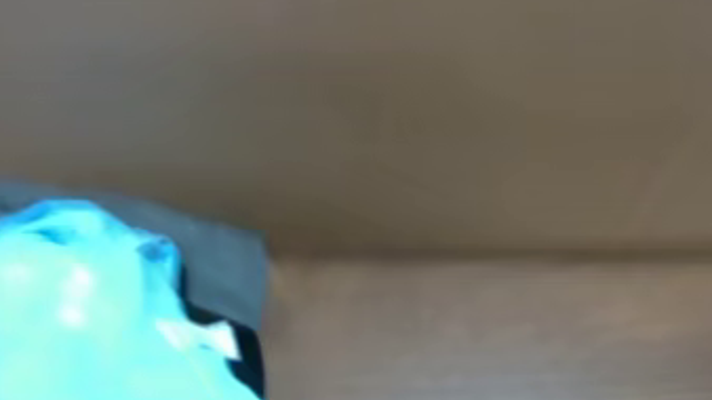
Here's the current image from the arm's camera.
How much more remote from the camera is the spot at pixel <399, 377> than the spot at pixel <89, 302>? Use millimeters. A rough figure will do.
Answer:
approximately 141 millimetres
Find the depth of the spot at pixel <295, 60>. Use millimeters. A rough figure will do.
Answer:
approximately 426 millimetres
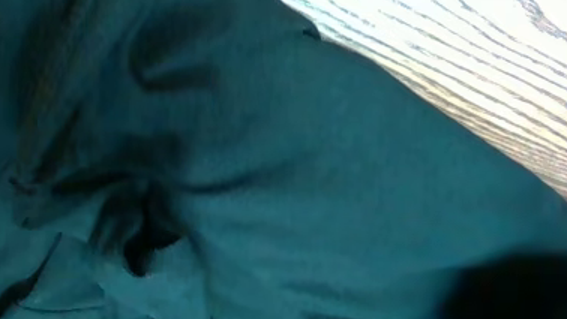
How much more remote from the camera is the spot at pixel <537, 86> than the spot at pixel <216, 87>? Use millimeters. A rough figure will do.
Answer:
approximately 47 millimetres
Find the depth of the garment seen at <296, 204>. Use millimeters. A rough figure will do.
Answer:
approximately 230 millimetres
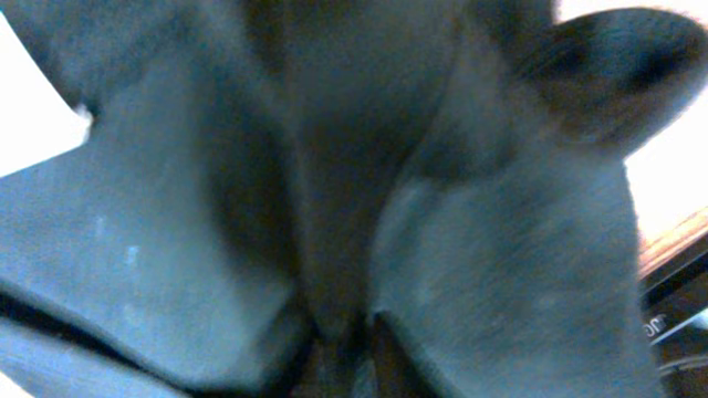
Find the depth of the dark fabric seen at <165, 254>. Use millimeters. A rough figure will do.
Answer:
approximately 163 millimetres
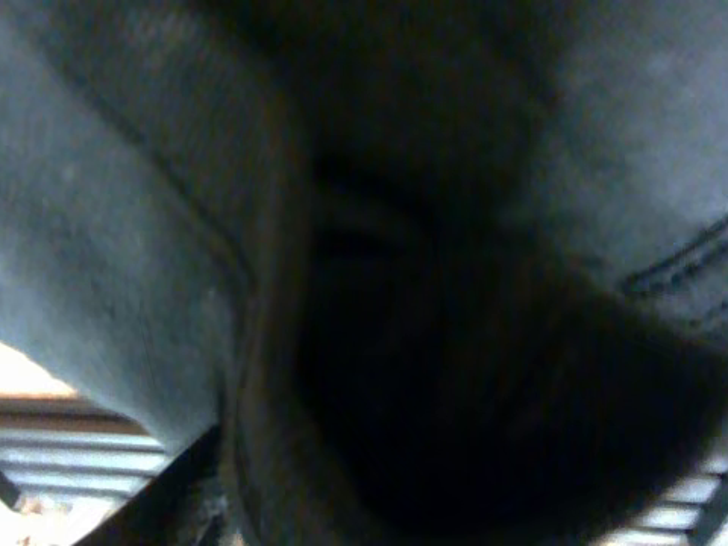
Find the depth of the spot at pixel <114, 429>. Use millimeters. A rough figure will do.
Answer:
approximately 195 millimetres
